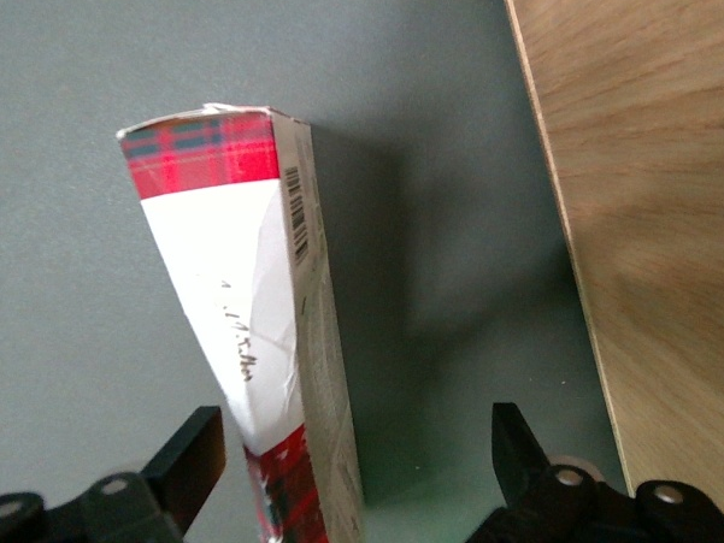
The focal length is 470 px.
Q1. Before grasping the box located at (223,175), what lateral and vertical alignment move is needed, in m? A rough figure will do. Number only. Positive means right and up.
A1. [-0.03, +0.08]

